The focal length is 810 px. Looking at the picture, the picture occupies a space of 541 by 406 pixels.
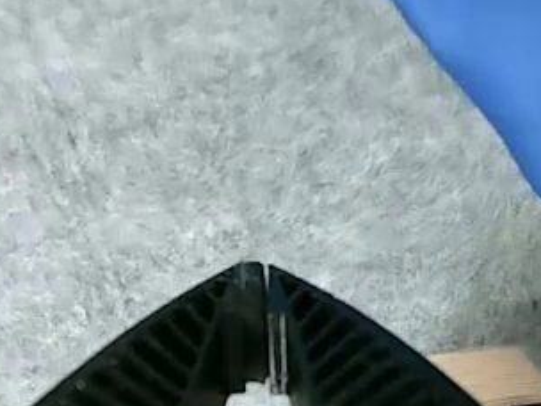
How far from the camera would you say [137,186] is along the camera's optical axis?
22.8 centimetres

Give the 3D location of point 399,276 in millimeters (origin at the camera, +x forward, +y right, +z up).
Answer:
(239, 38, -22)

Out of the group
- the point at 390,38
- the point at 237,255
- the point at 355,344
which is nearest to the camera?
the point at 355,344

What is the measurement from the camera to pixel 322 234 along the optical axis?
0.765 ft

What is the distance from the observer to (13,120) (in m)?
0.221

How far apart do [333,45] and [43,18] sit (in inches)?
2.95

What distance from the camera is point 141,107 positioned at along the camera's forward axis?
0.714 feet

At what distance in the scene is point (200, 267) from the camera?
0.785 ft

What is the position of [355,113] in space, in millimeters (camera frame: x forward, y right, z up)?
(216, 23, 24)

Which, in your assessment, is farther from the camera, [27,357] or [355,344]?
[27,357]

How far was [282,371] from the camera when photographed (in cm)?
12.2

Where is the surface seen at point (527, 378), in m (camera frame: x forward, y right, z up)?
(0.254, 0.080, -0.055)

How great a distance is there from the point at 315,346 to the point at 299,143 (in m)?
0.114

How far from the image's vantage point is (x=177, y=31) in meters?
0.208

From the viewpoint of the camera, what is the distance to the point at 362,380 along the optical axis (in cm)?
10.4

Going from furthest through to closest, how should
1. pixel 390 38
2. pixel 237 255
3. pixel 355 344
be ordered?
pixel 237 255
pixel 390 38
pixel 355 344

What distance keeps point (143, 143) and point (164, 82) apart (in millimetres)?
19

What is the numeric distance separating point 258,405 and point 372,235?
0.223 ft

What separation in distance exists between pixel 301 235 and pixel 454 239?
4.4 centimetres

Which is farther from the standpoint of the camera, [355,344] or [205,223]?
[205,223]

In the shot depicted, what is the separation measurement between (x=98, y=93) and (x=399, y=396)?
14.2cm

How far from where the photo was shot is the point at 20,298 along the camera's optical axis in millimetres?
248
